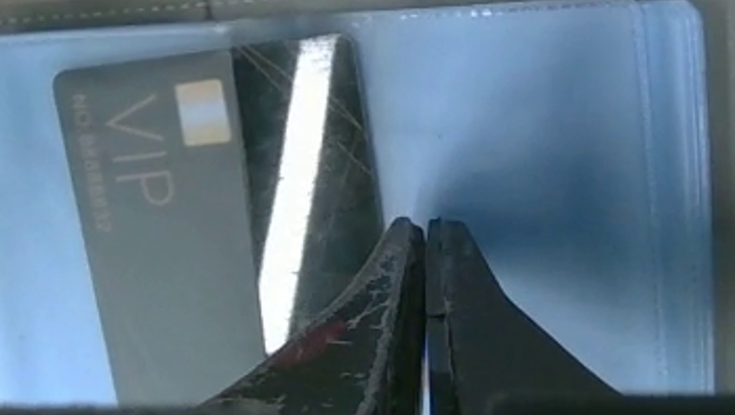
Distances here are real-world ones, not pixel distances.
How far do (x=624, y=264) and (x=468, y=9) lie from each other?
0.154 ft

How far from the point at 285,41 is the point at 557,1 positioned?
0.152 ft

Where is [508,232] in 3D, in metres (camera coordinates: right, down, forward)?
(0.023, 0.004, 0.147)

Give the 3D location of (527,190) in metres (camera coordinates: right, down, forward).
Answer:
(0.026, -0.003, 0.144)

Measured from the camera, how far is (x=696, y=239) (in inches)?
5.31

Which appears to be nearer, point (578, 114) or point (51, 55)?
point (578, 114)

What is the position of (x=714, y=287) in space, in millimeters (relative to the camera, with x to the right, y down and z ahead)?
(53, 12, 136)

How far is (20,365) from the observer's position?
180 mm

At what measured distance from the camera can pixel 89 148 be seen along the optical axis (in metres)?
0.164

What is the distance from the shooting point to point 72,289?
173 mm

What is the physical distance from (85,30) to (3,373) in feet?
0.219

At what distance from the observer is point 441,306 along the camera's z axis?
0.108 m

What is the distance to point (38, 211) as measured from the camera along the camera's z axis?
0.170 meters

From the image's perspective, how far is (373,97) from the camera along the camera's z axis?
15.3 cm

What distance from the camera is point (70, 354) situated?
177 mm

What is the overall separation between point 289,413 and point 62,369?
0.369ft

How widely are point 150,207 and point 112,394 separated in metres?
0.038

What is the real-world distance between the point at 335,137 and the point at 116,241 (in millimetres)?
44

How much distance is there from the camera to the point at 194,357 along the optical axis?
0.170 meters
